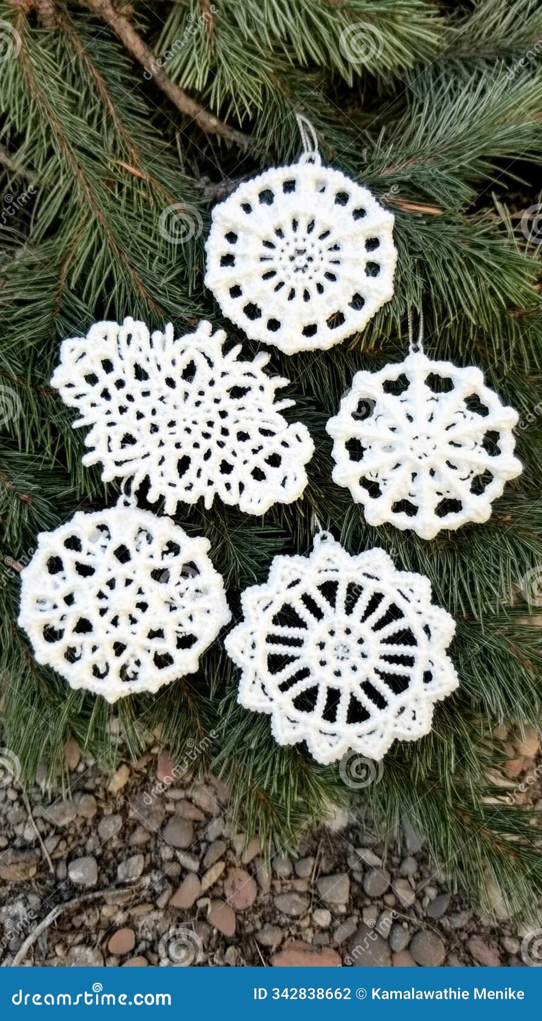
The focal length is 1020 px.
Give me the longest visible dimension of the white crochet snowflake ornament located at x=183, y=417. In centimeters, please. 11.2cm.
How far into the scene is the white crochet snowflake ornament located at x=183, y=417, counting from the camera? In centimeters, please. 41.8cm.
